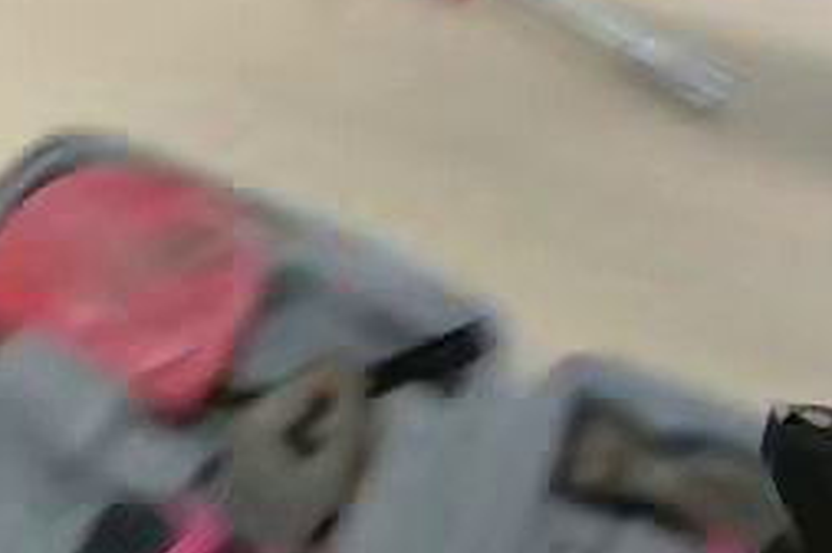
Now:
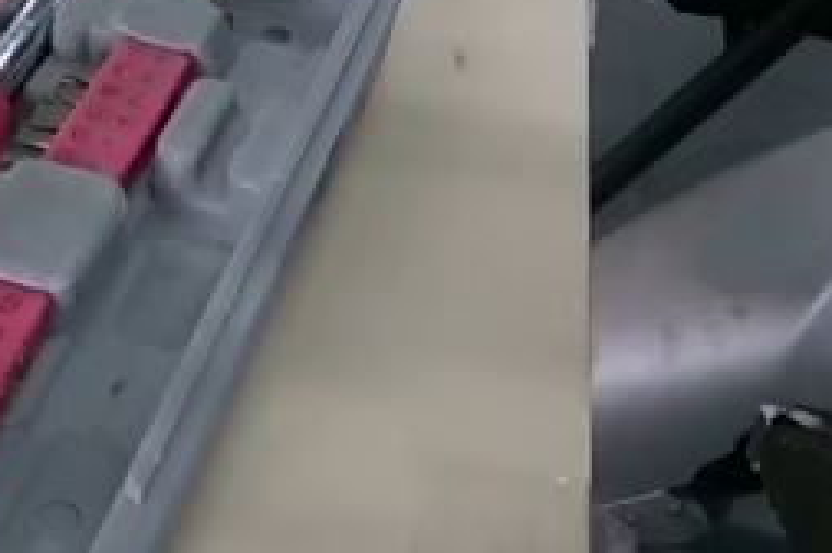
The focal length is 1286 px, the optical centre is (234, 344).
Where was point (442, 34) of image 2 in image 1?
out of view
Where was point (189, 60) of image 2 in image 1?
out of view
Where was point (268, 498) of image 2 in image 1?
out of view
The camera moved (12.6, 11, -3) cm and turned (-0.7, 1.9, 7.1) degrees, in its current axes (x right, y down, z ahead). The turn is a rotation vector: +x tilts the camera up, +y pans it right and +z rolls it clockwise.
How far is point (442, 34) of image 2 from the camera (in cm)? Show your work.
Same point in image 1: out of view, so can't triangulate
Depth ≈ 28.4 cm
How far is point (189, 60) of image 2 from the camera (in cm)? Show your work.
Same point in image 1: out of view, so can't triangulate
Depth ≈ 25.0 cm
